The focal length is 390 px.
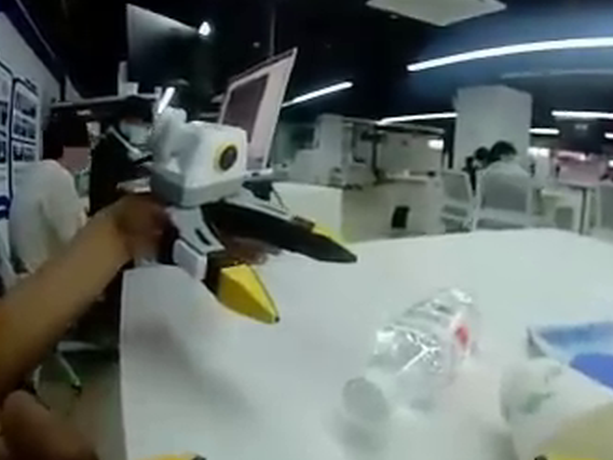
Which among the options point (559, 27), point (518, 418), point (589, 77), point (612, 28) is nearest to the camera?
point (518, 418)

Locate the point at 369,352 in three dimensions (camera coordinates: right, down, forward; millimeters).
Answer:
(55, 108, 331)

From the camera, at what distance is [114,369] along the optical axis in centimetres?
163.3

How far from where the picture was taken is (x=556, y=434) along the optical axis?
0.127 metres

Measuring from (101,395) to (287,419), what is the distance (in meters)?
1.558

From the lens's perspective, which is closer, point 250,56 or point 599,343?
point 599,343

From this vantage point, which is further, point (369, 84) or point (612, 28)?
point (369, 84)

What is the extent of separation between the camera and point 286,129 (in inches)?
208.70

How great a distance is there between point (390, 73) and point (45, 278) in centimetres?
537.8

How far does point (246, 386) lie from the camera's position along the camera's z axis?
11.04 inches

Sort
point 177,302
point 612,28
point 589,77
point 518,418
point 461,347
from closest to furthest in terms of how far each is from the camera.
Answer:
1. point 518,418
2. point 461,347
3. point 177,302
4. point 612,28
5. point 589,77

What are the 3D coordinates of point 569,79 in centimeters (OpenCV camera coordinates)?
(337.5, -218.9, 416.4)

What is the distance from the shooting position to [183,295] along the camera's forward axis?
0.489 metres

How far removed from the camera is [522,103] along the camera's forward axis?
4.612 metres

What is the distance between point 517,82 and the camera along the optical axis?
463.1 centimetres

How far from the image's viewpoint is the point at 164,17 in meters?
1.471

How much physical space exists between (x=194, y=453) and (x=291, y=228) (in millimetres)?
211

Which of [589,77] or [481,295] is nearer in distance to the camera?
[481,295]

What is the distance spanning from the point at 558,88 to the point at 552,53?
0.759 meters

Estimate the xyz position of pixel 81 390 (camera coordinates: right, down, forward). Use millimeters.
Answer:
(-1020, 646, 1423)

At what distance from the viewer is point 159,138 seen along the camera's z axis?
0.986 ft

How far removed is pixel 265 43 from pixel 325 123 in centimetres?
434.5

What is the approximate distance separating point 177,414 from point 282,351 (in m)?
0.121
